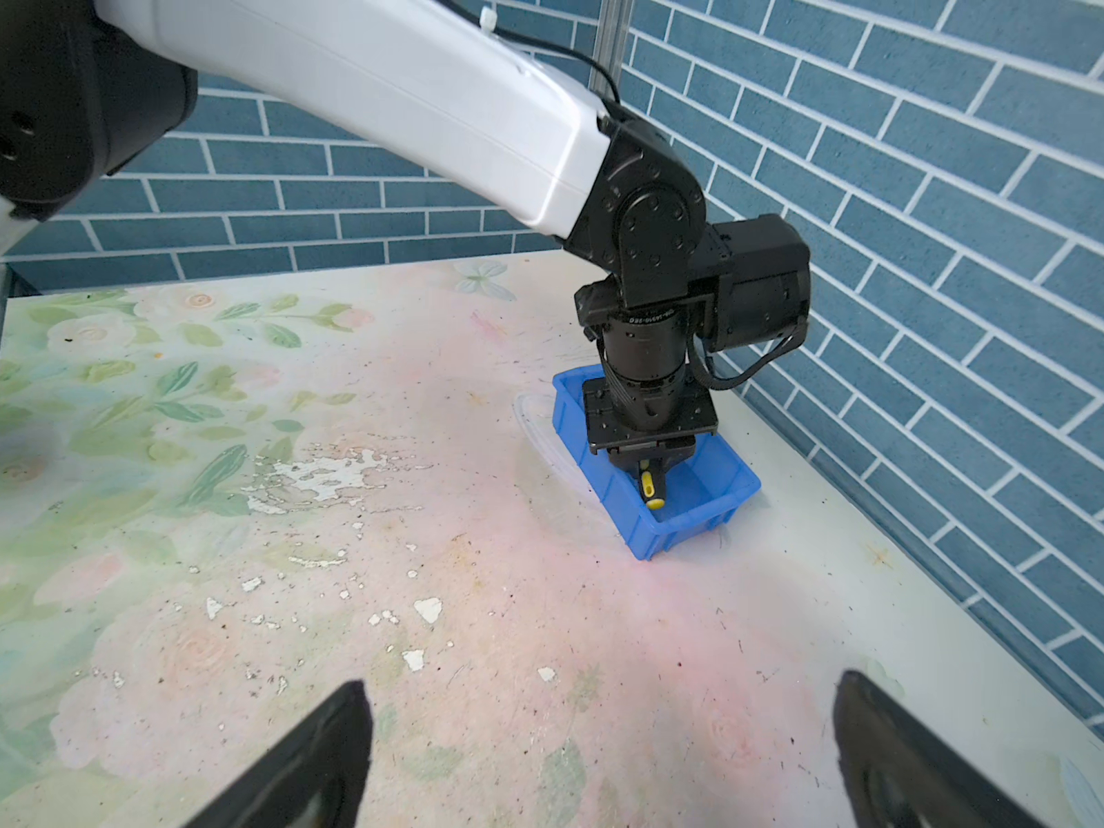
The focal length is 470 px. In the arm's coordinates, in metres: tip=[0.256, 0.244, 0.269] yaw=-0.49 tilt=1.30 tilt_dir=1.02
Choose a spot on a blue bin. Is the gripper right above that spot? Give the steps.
Blue bin: at (701, 478)
Where the gripper would land: below the picture
Gap right in the picture ≈ 0.181 m
Gap up in the picture ≈ 0.297 m
Picture right, in the arm's axes = (cos(yaw), sin(yaw)) = (cos(-0.49), sin(-0.49)) = (0.882, -0.471)
Picture up, in the arm's axes = (-sin(yaw), cos(yaw)) = (0.471, 0.882)
Move = gap right × picture right + gap up × picture up = 0.181 × (0.882, -0.471) + 0.297 × (0.471, 0.882) = (0.300, 0.177) m
Target = tip + move = (0.256, 0.244) + (0.300, 0.177) = (0.556, 0.421) m
Length of the move = √(0.300² + 0.177²) = 0.348 m
Lined up (within 0.02 m)? 0.348 ≥ 0.02, so no
